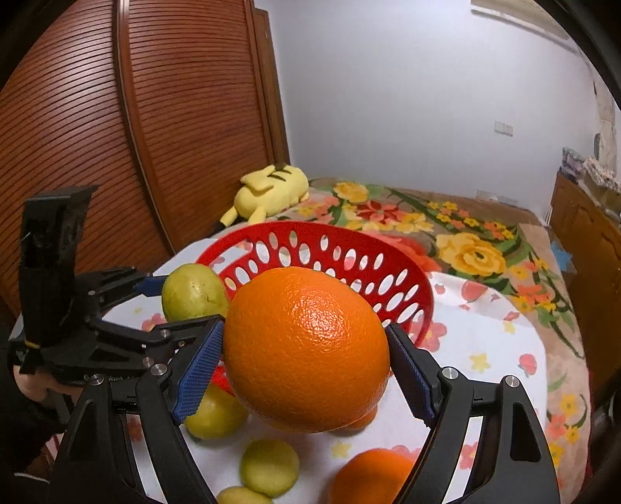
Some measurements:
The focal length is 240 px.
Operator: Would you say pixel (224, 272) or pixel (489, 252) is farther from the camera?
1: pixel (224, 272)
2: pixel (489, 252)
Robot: 2
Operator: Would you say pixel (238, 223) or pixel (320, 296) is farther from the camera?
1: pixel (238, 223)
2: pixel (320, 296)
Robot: 1
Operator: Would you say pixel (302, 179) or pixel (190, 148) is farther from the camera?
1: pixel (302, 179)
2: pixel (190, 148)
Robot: 1
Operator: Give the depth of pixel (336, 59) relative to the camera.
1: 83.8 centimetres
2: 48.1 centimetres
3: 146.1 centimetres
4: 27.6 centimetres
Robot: 3
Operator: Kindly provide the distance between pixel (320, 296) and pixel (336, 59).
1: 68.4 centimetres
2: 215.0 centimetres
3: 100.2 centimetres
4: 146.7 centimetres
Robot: 2
